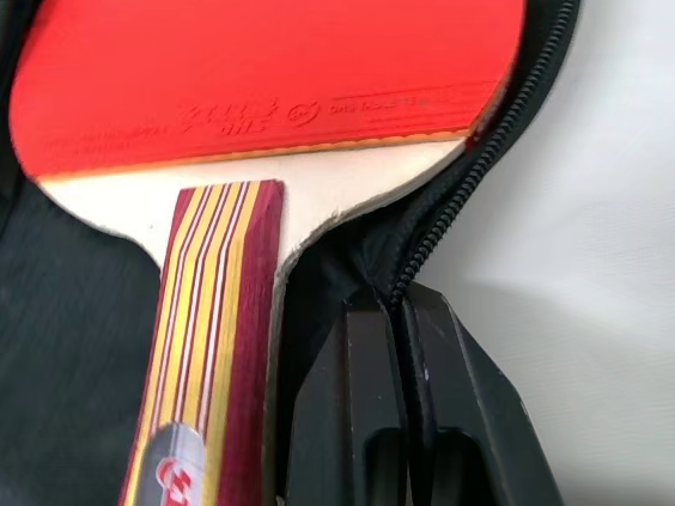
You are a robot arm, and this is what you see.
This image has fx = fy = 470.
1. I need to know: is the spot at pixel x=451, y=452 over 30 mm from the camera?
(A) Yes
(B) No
A
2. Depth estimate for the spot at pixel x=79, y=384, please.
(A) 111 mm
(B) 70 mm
A
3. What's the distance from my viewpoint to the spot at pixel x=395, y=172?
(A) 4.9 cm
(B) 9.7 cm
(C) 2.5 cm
B
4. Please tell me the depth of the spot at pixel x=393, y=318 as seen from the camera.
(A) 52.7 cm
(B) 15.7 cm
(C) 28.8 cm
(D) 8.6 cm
D
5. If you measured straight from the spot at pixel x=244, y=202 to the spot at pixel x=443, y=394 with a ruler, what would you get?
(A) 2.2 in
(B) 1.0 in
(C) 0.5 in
A
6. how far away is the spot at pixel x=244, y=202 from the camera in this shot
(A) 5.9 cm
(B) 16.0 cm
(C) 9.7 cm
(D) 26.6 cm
C
